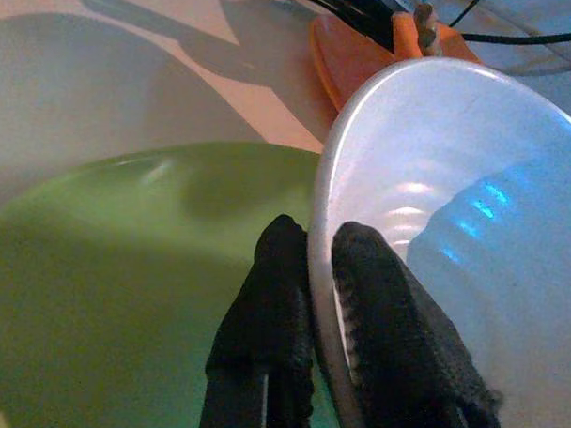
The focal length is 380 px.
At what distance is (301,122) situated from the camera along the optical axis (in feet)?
0.76

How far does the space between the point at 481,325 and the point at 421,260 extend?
0.114 ft

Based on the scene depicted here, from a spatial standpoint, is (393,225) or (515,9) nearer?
(393,225)

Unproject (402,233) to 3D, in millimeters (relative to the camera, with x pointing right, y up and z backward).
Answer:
(45, -8, -148)

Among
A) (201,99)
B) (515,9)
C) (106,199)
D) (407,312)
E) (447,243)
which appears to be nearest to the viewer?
(407,312)

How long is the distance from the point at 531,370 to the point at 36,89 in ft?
0.70

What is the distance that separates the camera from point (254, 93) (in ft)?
0.73

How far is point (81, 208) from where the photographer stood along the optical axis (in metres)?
0.12

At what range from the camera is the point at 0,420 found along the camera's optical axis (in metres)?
0.08

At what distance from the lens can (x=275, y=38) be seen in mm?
269

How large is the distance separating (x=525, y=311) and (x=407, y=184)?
0.07 metres

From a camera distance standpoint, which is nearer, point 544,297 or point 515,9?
point 544,297

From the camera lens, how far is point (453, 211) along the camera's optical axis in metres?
0.15

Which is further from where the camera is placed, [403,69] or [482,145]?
[482,145]

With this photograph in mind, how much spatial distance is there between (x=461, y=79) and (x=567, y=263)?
0.284 ft

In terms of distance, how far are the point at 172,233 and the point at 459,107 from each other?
10.7cm

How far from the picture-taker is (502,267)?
154mm

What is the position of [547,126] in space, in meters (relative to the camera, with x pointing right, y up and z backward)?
(0.093, 0.031, -0.134)

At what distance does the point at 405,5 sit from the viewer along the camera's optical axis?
0.40 meters

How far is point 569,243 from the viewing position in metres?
0.15

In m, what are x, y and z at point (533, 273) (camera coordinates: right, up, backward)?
(0.099, -0.024, -0.151)

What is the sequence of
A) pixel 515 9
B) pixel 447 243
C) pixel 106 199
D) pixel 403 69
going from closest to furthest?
pixel 403 69, pixel 106 199, pixel 447 243, pixel 515 9

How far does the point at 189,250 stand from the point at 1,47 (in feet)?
0.36
